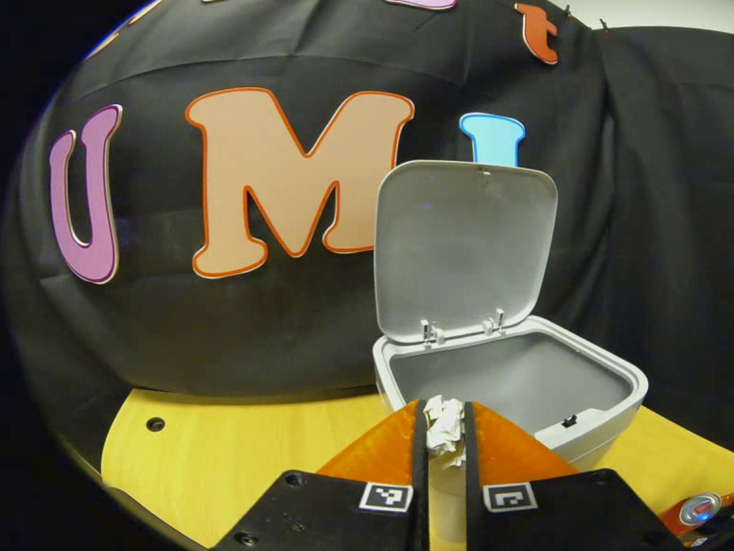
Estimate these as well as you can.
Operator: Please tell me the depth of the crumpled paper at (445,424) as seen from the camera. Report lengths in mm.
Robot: 117 millimeters
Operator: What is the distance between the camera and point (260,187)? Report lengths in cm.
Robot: 39.8 centimeters
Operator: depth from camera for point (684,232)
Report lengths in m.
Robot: 0.368 meters
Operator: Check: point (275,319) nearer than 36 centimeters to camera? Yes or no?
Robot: no
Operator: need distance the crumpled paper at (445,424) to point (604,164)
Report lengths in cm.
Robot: 73.5 centimeters
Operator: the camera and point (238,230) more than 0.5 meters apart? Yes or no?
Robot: no
